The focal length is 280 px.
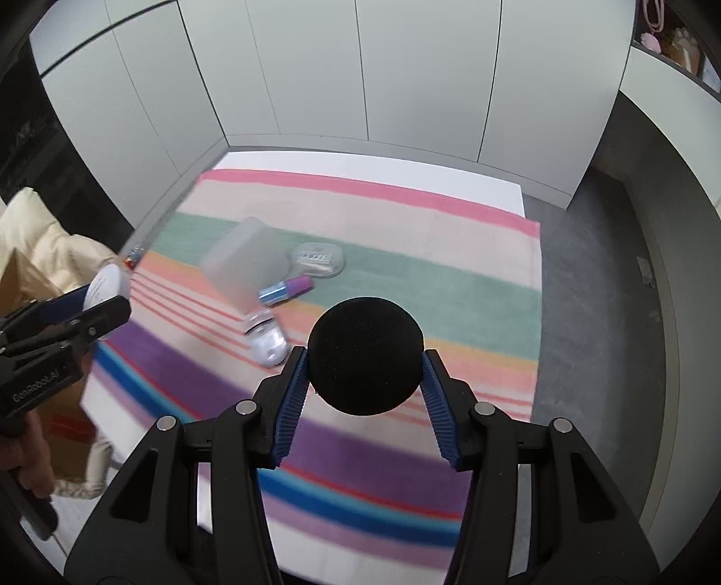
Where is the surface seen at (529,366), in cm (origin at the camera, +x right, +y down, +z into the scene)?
(16.5, 8.2, 23.0)

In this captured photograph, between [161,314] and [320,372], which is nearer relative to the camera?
[320,372]

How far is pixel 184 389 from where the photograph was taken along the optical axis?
0.795ft

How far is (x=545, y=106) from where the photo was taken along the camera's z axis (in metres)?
0.634

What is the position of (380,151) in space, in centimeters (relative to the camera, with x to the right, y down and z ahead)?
(7.8, -57.8, 111.6)

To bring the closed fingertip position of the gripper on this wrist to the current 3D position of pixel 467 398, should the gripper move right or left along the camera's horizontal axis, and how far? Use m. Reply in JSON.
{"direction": "right", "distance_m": 0.034}

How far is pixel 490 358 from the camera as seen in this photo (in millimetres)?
240

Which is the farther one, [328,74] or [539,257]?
[328,74]

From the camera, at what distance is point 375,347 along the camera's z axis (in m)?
0.114

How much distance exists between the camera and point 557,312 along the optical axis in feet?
2.361

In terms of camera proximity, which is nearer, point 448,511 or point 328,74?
point 448,511

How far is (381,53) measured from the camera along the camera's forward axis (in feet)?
2.353

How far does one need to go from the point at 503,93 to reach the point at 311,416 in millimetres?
1021

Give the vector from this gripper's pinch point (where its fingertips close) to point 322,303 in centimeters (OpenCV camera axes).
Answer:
(-4.2, -1.6, 15.6)

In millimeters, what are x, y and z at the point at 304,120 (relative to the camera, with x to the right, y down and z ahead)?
(-265, -746, 1095)

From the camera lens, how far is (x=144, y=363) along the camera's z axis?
0.845ft

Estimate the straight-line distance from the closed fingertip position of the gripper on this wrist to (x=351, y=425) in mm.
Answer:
128

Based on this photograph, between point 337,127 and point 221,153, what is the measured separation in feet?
2.519

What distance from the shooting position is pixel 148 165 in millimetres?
931

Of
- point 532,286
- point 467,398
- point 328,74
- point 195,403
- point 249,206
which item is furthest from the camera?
point 328,74

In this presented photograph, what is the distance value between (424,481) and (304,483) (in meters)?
0.104

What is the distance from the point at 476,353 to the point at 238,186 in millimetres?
418

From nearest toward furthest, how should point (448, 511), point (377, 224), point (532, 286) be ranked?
1. point (448, 511)
2. point (532, 286)
3. point (377, 224)

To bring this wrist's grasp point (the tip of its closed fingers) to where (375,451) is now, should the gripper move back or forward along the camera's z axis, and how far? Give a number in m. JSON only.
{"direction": "forward", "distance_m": 0.078}

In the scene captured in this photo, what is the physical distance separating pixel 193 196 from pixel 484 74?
911mm

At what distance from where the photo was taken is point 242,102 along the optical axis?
3.539ft

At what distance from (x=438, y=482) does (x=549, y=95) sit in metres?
1.044
